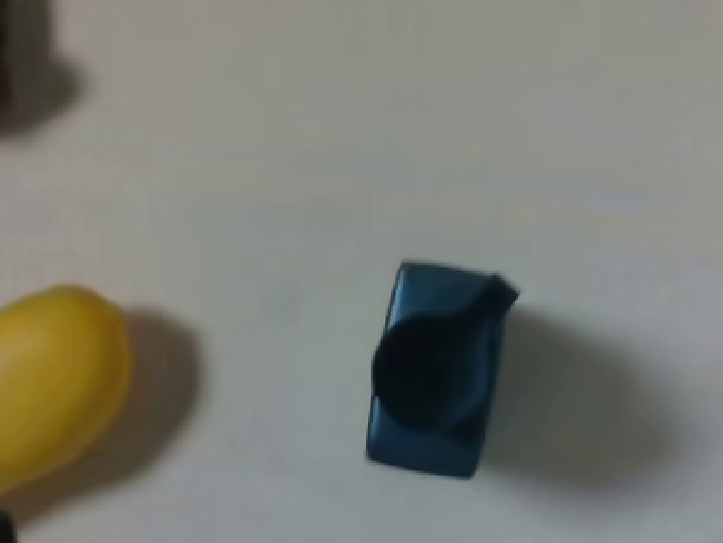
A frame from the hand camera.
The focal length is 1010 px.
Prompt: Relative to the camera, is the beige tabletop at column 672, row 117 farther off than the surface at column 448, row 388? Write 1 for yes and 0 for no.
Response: 1

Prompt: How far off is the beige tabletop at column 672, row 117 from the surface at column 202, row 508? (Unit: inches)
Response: 9.5 inches

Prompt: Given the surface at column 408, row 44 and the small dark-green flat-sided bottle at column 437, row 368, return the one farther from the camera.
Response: the surface at column 408, row 44

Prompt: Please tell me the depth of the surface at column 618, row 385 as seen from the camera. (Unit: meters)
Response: 0.392 meters

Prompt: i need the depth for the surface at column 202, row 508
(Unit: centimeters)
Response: 40.0 centimeters

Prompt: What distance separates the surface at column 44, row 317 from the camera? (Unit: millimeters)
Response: 365 millimeters

